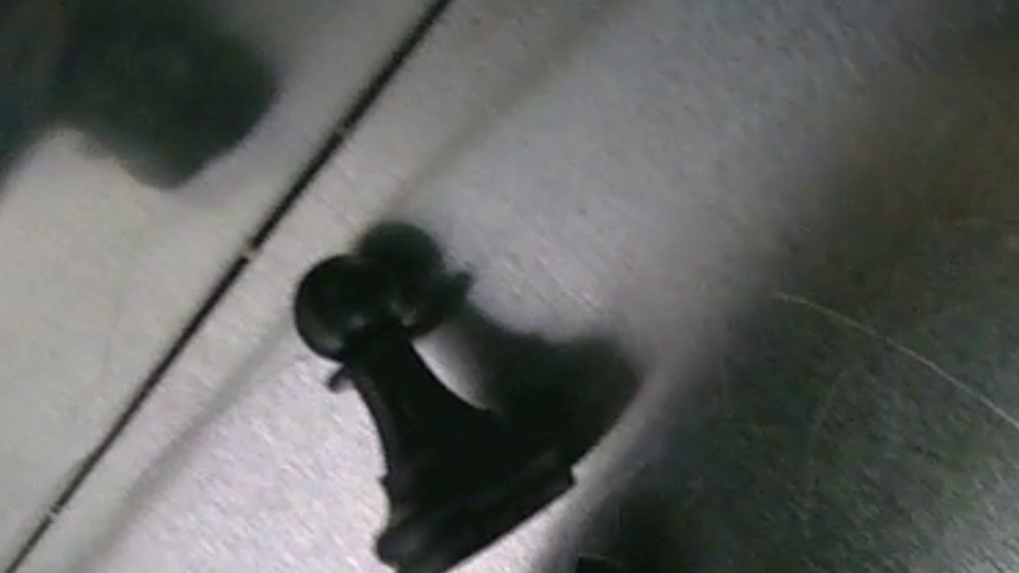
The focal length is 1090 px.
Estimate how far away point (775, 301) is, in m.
0.08
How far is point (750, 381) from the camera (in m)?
0.08
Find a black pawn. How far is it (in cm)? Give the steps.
Pixel: (464, 477)
Endpoints: (304, 283), (495, 538)
Apparent size = √((495 - 304)² + (538 - 283)²) = 319 px
Physical size ≈ 2.5 cm
Distance = focal length · physical size / apparent size = 1090 · 2.5 / 319 = 8.5 cm
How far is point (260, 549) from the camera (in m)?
0.10
